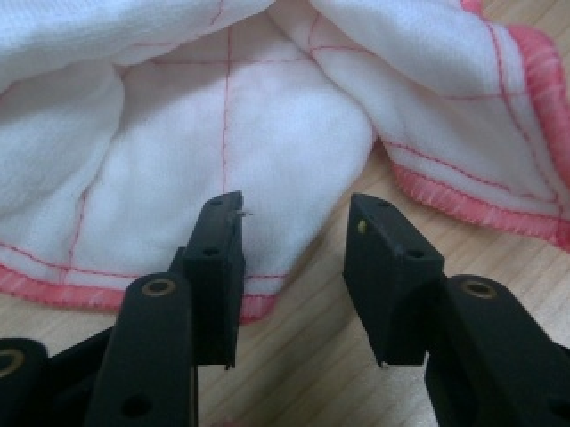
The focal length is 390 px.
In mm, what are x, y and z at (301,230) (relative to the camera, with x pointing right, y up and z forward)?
(5, -5, 113)

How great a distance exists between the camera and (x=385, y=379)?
99 mm

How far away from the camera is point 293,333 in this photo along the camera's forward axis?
0.103 meters

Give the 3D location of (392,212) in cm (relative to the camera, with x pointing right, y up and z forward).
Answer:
(2.4, 0.0, 8.7)

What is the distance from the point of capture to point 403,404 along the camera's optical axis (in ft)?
0.316

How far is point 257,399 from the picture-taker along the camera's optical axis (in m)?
0.095

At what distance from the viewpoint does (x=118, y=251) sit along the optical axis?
0.098 metres

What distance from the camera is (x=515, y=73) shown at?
0.317ft

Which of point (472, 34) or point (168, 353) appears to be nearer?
point (168, 353)

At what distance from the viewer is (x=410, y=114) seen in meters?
0.118

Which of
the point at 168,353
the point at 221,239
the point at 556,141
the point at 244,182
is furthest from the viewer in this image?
the point at 244,182

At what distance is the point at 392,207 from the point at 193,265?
0.047 m

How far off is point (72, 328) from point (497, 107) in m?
0.126

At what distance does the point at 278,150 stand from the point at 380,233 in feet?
0.184

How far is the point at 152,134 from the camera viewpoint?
124 millimetres

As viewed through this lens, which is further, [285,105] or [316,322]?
[285,105]

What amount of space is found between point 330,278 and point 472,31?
0.074m

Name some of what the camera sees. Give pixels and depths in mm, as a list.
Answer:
- cloth [237,116]: 129 mm
